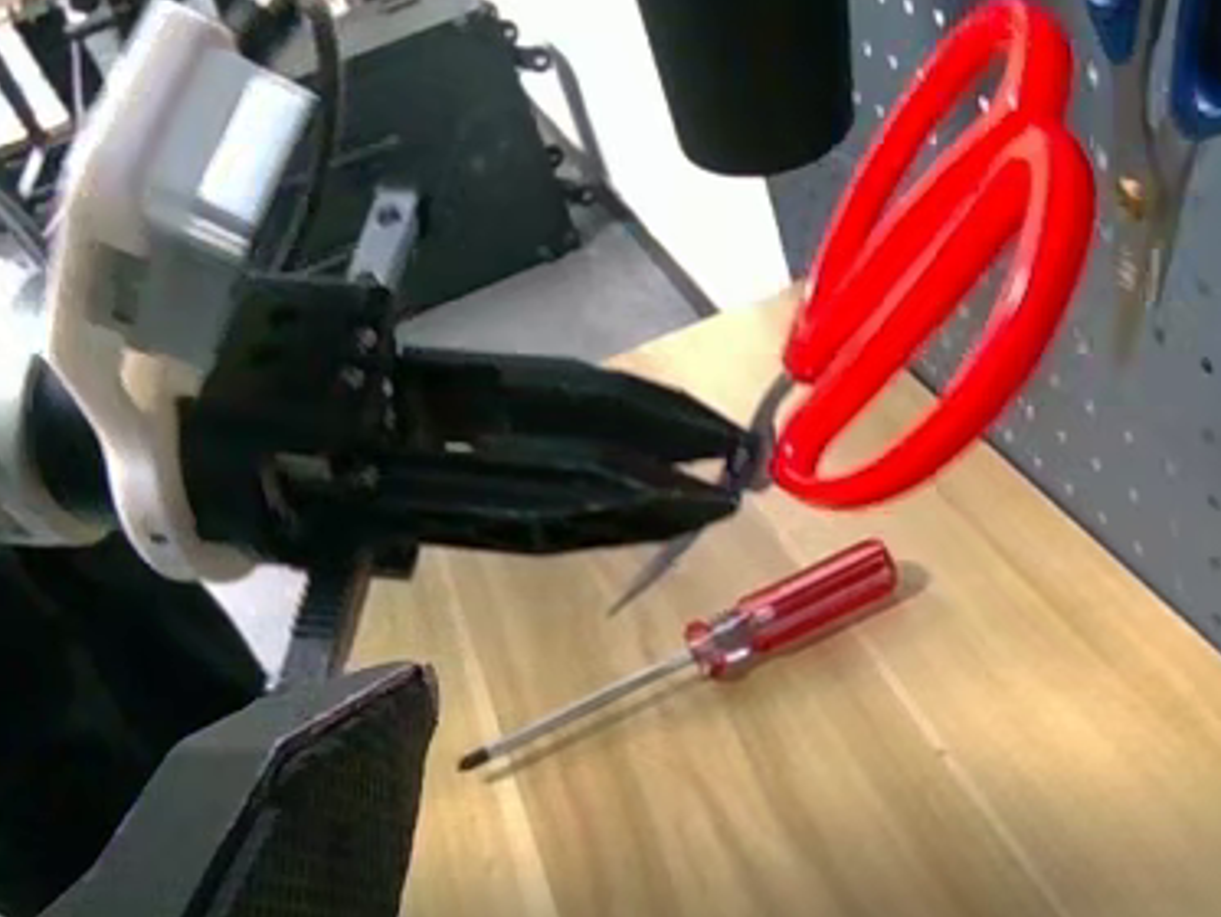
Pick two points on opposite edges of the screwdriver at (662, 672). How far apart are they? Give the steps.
Actual size ~ 17.8 cm
Opposite edges: (460, 768), (892, 563)
Size in pixels = sqrt((892 - 460)**2 + (768 - 563)**2) = 478 px
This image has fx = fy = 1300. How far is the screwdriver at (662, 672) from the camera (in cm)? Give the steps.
Depth = focal length * actual size / size in pixels = 1300 * 17.8 / 478 = 48.4 cm
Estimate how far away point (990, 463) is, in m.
0.55
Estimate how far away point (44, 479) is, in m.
0.28
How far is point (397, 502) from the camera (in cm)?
27.3
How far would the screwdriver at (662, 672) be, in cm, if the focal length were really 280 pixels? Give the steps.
Depth = focal length * actual size / size in pixels = 280 * 17.8 / 478 = 10.4 cm
